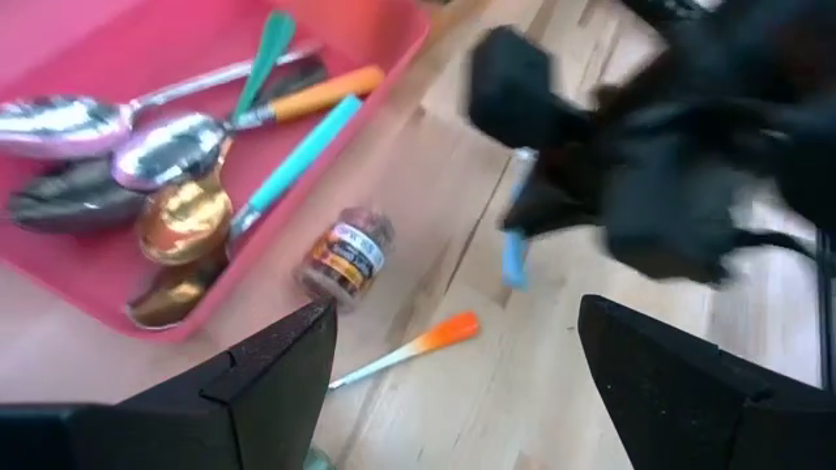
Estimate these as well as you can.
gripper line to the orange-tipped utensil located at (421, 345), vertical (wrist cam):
Down by 0.098m.
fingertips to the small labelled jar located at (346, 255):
0.129m.
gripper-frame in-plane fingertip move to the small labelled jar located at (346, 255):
Left by 0.051m, down by 0.031m.
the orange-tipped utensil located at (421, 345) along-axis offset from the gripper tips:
0.130m.
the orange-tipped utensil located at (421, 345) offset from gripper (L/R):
Left by 0.011m.
